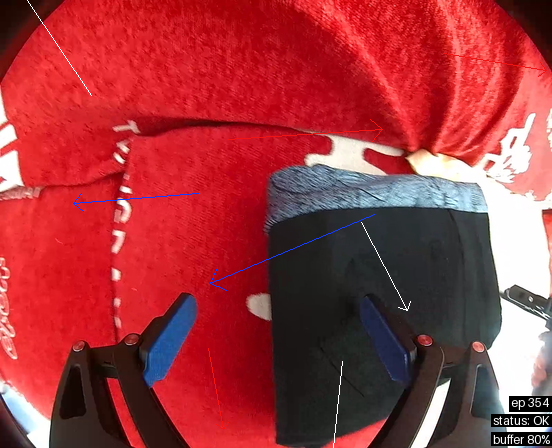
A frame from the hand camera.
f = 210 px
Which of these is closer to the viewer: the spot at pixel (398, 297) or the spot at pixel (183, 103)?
the spot at pixel (398, 297)
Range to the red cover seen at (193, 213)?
7.3 in
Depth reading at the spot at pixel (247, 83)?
5.5 in
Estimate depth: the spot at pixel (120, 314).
6.5 in
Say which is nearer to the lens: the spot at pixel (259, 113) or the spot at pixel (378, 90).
the spot at pixel (378, 90)
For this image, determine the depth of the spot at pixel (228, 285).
6.8 in
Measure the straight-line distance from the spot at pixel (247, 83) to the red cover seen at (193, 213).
4.9 in
